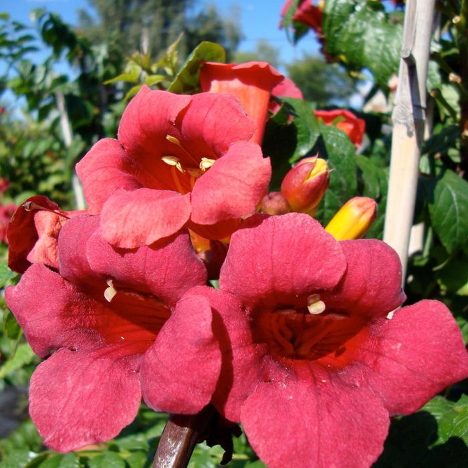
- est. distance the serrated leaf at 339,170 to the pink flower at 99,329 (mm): 125
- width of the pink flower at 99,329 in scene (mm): 70
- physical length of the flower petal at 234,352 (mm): 38
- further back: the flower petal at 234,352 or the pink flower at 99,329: pink flower
